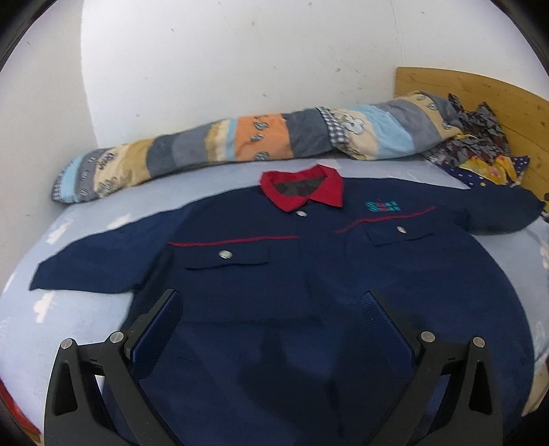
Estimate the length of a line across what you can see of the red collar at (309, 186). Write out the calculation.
Actual size ≈ 16.6 cm
Opposite edges: (263, 191), (342, 184)
Size in the image = √((342 - 263)² + (191 - 184)²) = 79 px
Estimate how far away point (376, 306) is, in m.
0.087
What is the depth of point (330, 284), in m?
0.237
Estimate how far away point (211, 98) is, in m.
0.921
